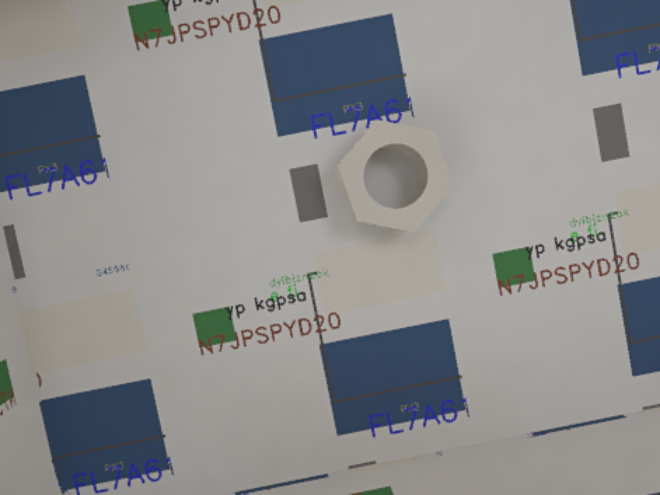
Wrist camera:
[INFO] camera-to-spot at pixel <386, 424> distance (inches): 8.1
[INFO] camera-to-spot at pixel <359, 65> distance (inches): 7.9
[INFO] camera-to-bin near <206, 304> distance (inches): 7.9
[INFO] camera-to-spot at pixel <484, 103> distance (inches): 8.0
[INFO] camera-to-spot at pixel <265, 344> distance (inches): 7.9
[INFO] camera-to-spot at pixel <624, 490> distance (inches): 6.4
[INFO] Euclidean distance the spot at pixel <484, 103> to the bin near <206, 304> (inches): 3.6
